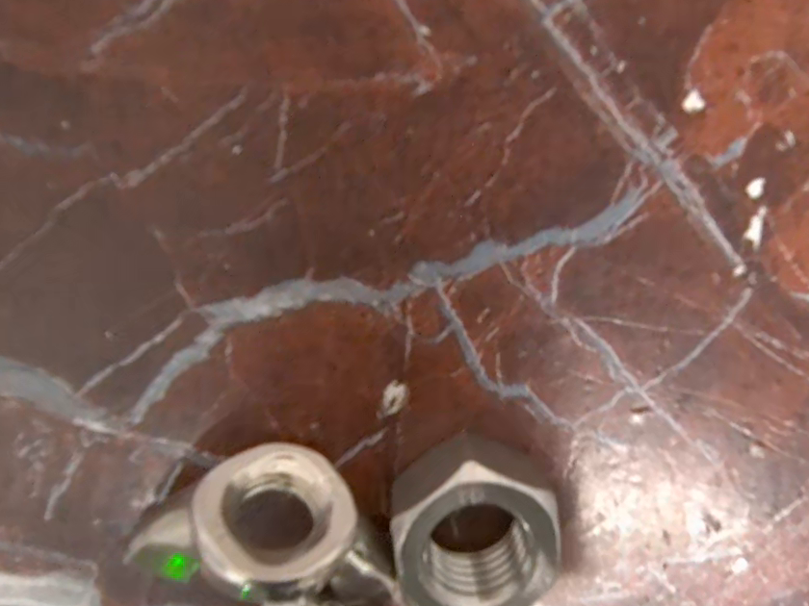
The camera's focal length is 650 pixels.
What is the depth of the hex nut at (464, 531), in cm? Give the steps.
True size: about 2.4 cm
Edge pixels: (392, 537), (559, 525)
Apparent size = sqrt((559 - 392)^2 + (537 - 525)^2) = 167 px
Depth = focal length * true size / apparent size = 650 * 2.4 / 167 = 9.3 cm
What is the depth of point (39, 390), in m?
0.090
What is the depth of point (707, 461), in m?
0.108
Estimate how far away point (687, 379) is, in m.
0.103
